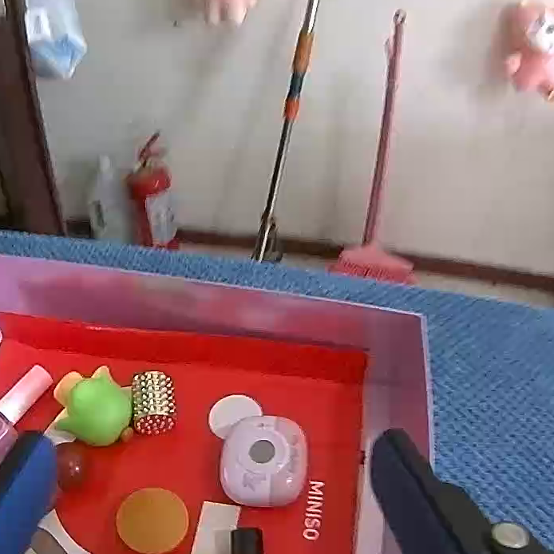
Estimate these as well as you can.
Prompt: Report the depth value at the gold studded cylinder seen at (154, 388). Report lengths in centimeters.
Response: 28.3 centimeters

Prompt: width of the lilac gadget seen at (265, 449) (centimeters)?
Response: 4.6 centimeters

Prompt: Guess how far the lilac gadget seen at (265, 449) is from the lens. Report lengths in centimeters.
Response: 24.9 centimeters

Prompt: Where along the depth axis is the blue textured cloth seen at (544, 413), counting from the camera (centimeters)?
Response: 28.1 centimeters

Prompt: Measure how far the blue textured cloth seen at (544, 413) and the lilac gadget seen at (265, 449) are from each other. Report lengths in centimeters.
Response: 20.8 centimeters

